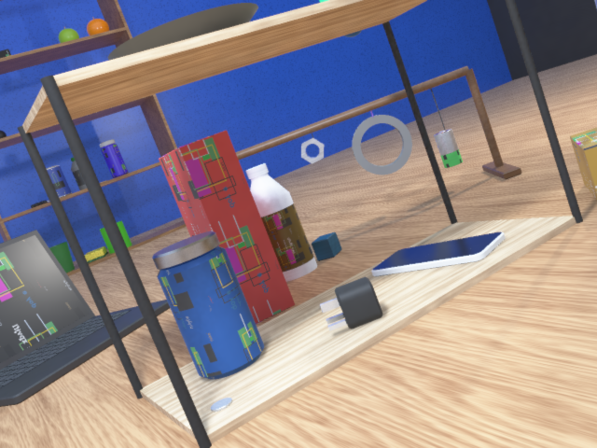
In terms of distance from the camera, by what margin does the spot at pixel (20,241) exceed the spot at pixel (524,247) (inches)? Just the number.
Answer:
20.2
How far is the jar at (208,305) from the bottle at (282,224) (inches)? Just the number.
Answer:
13.4
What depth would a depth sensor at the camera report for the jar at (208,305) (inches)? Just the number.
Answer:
23.8
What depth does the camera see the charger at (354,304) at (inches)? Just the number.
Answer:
23.8
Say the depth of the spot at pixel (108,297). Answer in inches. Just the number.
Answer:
57.0
